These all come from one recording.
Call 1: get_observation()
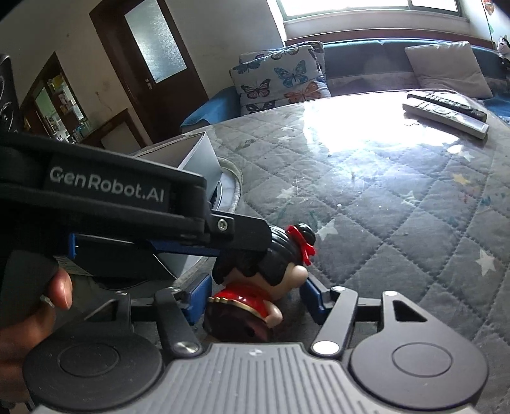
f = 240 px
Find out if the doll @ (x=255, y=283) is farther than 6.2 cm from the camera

yes

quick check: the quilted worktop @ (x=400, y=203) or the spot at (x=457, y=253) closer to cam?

the spot at (x=457, y=253)

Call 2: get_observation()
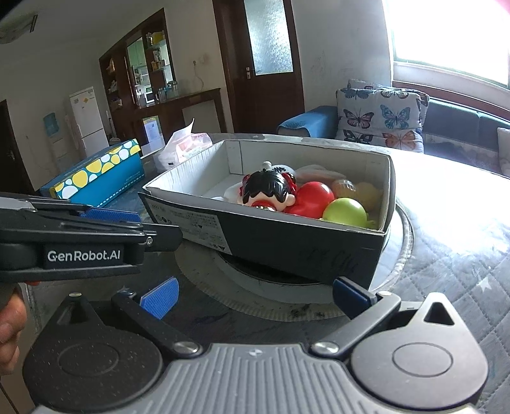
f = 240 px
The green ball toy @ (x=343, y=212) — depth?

23.3 cm

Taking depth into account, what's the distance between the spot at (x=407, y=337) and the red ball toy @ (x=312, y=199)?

22.7 cm

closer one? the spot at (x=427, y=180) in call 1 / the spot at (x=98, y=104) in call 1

the spot at (x=427, y=180) in call 1

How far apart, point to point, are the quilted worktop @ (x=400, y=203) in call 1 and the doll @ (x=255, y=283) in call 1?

15.3 cm

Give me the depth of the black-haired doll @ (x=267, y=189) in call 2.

26.1 cm

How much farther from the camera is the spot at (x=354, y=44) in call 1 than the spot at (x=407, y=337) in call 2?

125.0 cm

